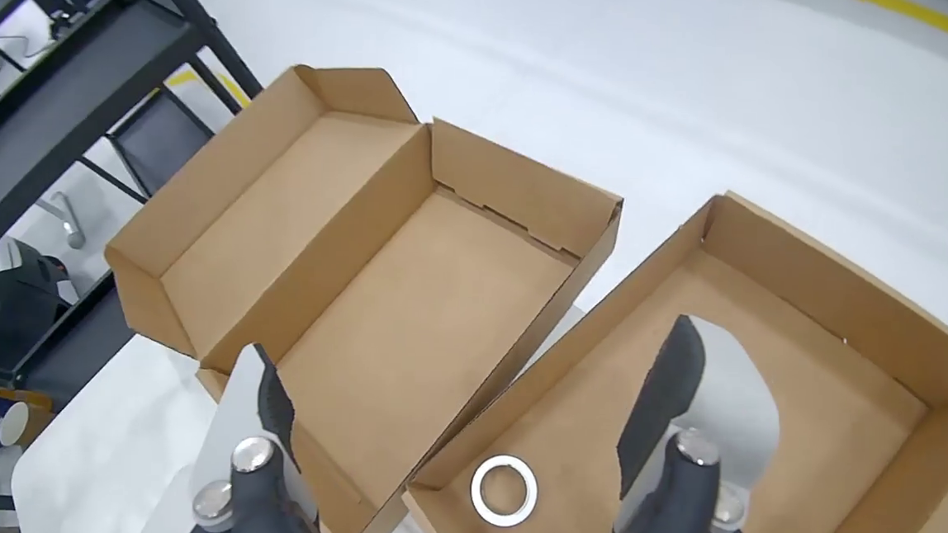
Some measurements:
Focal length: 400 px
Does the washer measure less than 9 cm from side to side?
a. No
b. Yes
b
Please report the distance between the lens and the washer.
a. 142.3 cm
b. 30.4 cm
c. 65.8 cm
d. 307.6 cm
b
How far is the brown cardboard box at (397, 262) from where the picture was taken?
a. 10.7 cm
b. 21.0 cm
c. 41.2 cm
c
